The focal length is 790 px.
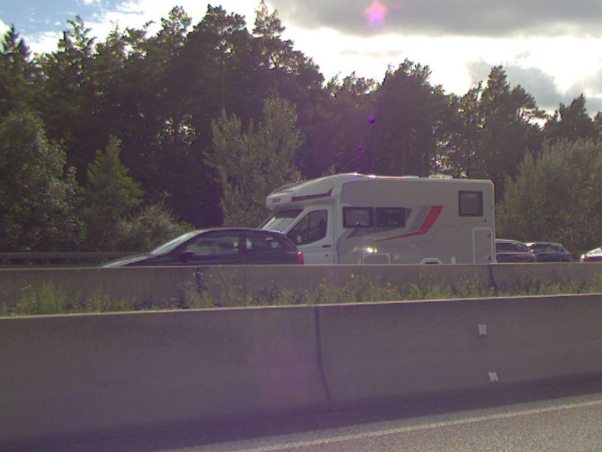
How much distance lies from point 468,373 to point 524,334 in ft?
2.89

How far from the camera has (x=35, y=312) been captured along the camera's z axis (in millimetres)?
5443

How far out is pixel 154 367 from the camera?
5.78m

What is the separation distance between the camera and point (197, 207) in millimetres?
58684

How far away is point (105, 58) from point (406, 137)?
30368 millimetres

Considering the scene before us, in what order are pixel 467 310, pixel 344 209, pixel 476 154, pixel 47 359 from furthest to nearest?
pixel 476 154, pixel 344 209, pixel 467 310, pixel 47 359

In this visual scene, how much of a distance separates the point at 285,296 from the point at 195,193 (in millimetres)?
60082

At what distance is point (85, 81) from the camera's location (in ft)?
179

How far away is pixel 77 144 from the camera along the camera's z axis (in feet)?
172

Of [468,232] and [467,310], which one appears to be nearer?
[467,310]

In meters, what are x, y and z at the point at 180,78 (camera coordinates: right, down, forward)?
(-8.14, -9.66, 53.95)

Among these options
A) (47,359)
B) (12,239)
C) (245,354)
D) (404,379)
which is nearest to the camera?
(47,359)

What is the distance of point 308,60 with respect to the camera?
65.0 m

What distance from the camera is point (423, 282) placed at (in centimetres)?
797

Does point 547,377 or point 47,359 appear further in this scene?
point 547,377

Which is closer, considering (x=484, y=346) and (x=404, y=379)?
(x=404, y=379)

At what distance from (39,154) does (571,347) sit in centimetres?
2945

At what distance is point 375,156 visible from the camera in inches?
2701

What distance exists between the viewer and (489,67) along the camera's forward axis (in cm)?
7765

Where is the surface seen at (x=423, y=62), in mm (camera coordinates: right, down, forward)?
(11497, -14777, 73098)

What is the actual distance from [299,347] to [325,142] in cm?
5777

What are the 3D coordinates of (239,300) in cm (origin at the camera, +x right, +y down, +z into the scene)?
(-50, 59, 651)

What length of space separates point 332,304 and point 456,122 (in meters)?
67.1
